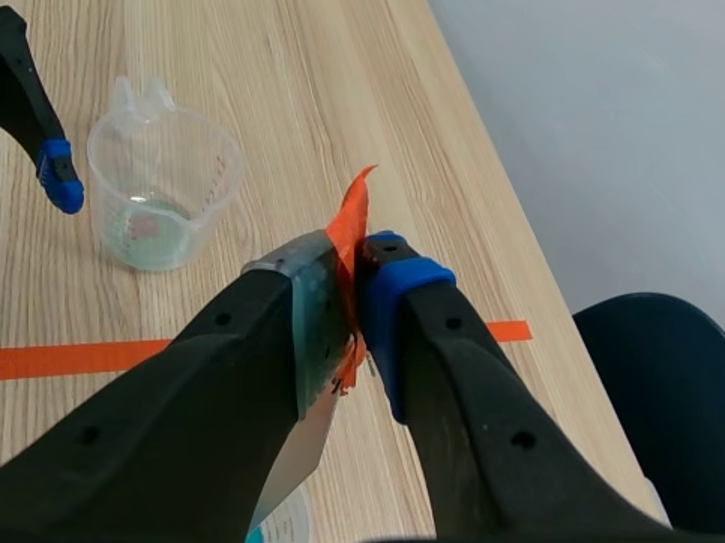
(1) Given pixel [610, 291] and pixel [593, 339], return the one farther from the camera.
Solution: Pixel [610, 291] is the more distant one.
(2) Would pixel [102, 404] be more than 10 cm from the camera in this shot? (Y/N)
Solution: N
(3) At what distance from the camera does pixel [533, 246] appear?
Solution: 62.3 cm or so.
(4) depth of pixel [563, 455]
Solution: Maybe 6.4 cm.
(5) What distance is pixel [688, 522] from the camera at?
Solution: The depth is 51.5 cm.
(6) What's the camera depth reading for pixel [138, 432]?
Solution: Its depth is about 6.6 cm.
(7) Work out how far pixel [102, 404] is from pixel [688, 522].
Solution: approx 58.9 cm
